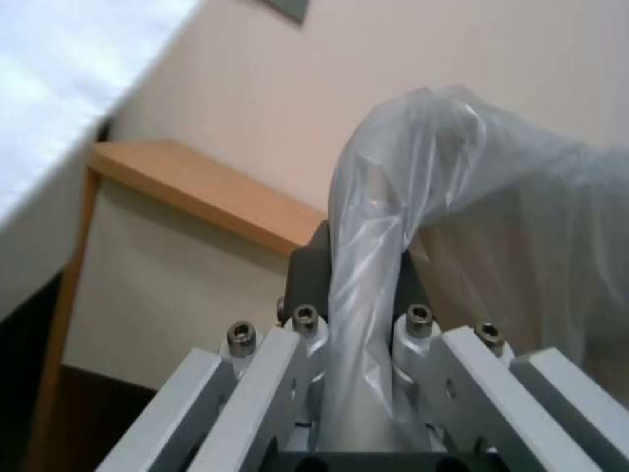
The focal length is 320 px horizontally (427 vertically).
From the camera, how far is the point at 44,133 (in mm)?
54

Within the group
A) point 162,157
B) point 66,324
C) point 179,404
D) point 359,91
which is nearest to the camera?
point 179,404

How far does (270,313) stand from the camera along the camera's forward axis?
1.047 feet

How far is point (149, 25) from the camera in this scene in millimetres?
63

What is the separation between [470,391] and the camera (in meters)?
0.07

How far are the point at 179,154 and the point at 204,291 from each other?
22.5 cm

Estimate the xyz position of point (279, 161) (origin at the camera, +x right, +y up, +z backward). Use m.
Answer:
(-0.069, 0.110, -0.619)

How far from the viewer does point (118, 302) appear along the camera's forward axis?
0.934 feet

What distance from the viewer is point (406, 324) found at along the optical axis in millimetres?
99

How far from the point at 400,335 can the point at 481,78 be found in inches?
28.93

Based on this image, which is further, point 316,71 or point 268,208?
point 316,71

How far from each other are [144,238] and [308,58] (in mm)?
431

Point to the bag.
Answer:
(394,229)

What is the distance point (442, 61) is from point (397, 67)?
0.339 ft

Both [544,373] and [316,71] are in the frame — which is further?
[316,71]

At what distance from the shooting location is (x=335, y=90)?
0.62 m

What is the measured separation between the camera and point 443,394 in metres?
0.09

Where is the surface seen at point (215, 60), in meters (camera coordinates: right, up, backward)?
(-0.176, 0.235, -0.564)
